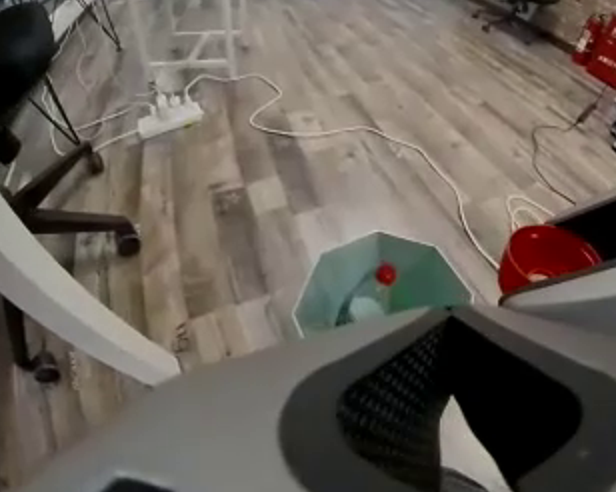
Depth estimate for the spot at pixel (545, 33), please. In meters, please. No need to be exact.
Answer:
1.62
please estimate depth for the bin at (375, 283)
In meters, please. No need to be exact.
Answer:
0.49
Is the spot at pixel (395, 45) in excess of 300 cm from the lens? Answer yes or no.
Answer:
No.
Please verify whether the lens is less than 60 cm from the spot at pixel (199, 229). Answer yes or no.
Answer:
No.
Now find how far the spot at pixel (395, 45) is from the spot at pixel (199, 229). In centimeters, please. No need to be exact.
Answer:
141
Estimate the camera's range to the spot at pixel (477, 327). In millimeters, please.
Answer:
85
